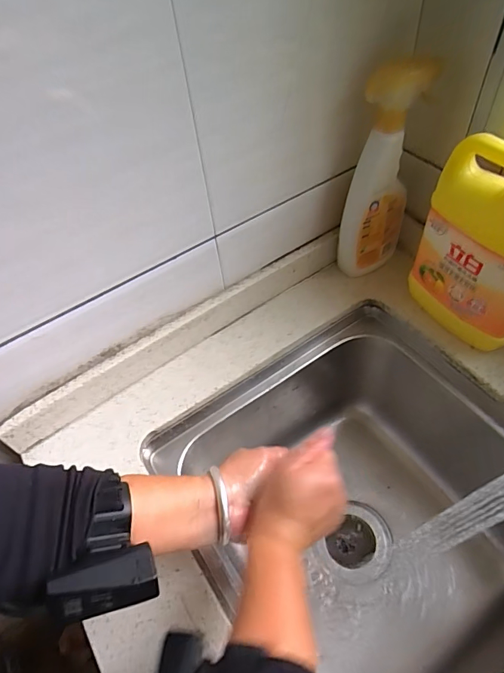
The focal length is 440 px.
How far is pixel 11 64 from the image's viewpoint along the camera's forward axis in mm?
298

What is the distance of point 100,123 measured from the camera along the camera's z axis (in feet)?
1.165

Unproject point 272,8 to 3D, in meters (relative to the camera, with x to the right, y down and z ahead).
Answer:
(0.020, -0.313, 0.416)

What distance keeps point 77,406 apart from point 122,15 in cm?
39.1

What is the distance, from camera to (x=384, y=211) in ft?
1.893

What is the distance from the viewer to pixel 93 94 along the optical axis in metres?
0.341

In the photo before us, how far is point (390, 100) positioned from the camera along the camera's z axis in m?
0.474

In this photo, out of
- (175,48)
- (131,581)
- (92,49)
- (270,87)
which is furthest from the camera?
(270,87)

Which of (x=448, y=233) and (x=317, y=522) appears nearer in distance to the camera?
(x=317, y=522)

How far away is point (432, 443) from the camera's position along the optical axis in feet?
2.263

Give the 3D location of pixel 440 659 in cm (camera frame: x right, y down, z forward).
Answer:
(23.0, 39.3, 53.0)

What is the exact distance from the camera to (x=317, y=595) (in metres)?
0.595

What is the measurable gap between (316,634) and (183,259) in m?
0.511

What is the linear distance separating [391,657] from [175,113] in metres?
0.666

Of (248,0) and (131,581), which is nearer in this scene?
(131,581)

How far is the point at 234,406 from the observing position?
563 mm

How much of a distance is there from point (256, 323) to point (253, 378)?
8.2 centimetres

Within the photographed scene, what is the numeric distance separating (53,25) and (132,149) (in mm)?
102

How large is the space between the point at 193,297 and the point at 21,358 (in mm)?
206

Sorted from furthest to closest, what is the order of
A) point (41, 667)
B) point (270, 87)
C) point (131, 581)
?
point (41, 667) → point (270, 87) → point (131, 581)

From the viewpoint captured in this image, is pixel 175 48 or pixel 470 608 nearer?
pixel 175 48

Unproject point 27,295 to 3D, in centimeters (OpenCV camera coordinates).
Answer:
(-21.6, -3.9, 41.8)

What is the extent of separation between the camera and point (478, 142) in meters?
0.443
